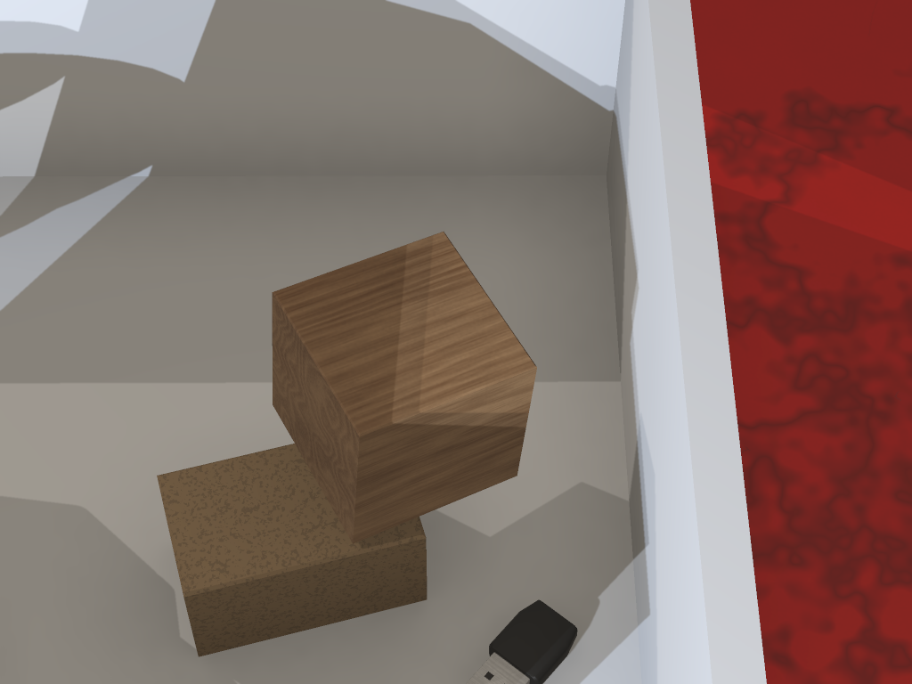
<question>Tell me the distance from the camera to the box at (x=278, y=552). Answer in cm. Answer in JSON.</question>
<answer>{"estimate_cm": 46.7}</answer>
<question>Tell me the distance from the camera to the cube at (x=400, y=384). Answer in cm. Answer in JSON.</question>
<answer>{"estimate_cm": 43.9}</answer>
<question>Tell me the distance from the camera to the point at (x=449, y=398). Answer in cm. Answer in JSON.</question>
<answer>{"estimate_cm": 43.7}</answer>
